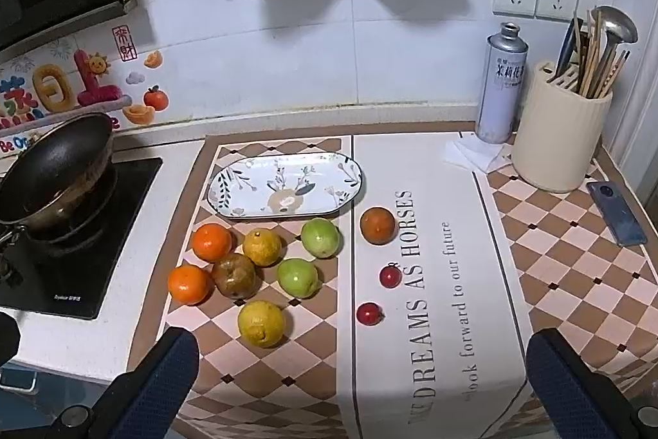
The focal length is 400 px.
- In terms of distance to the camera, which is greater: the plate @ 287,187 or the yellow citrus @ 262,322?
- the plate
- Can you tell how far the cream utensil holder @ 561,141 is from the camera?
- 59.7 cm
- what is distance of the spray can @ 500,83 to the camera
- 67.4 cm
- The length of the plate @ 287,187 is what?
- 28.3 cm
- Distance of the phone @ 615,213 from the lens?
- 62.1 cm
